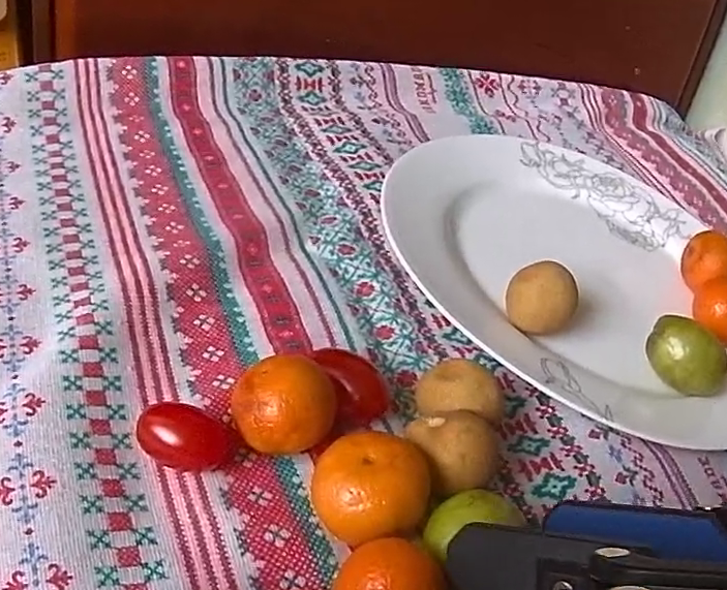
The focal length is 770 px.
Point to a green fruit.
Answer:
(478, 508)

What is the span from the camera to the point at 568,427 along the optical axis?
269 mm

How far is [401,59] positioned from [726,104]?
0.262m

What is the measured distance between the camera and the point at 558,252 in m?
0.354

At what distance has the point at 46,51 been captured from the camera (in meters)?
0.394

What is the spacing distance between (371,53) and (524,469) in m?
0.290

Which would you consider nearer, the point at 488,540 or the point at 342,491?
the point at 488,540

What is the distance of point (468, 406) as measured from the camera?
24.0 cm

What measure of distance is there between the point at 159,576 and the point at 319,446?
6.7 cm

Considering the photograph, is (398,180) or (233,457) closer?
(233,457)

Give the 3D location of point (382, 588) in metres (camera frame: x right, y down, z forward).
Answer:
(0.006, 0.071, 0.179)

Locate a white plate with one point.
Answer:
(417, 198)

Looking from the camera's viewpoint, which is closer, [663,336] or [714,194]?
[663,336]

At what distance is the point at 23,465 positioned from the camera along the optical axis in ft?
0.658

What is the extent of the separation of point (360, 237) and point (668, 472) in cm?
15.3

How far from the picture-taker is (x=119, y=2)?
1.258 ft

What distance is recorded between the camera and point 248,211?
12.73 inches

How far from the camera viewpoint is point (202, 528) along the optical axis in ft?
0.669

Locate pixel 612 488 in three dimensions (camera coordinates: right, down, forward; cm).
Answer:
(8.7, 6.2, 25.0)
